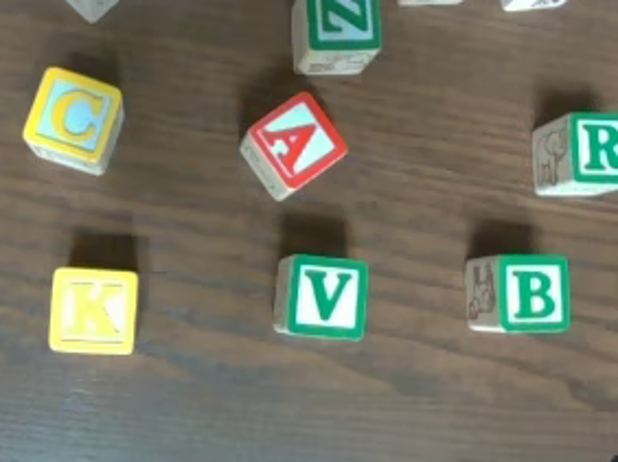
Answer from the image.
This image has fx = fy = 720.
Input: How wide is the yellow cube at (77, 106) from the gripper's point of view in cm?
Output: 3.2cm.
Input: Set the gripper width for the yellow block at (93, 292): how wide is it in cm?
Output: 3.0cm.
